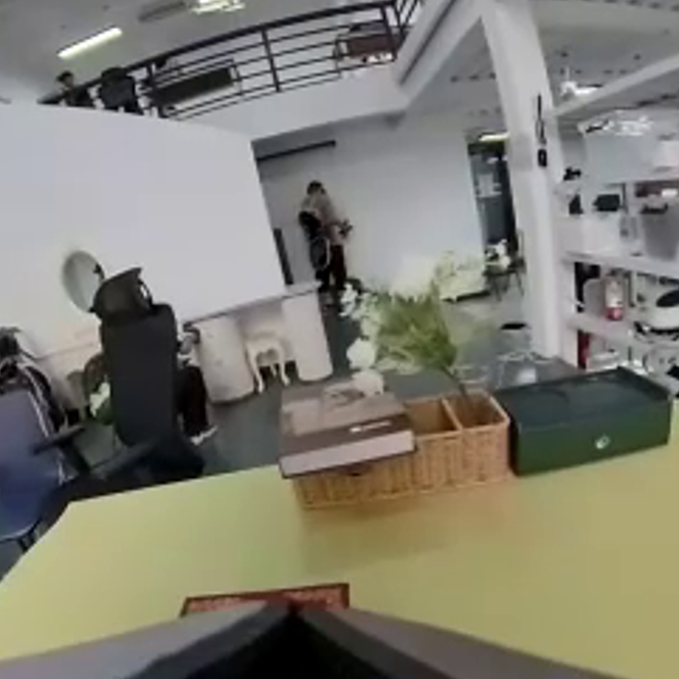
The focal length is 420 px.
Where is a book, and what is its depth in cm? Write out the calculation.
Position in the image: (333, 426)
Opposite edges: (283, 434), (405, 413)
Apparent size = sqrt((405 - 283)**2 + (434 - 413)**2) = 124 px
Actual size ~ 15.3 cm
Depth = focal length * actual size / apparent size = 420 * 15.3 / 124 = 51.8 cm
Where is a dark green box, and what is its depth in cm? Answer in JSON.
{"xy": [593, 415], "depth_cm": 50.4}
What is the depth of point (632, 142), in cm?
148.3
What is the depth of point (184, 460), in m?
1.449
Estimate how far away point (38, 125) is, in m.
3.006
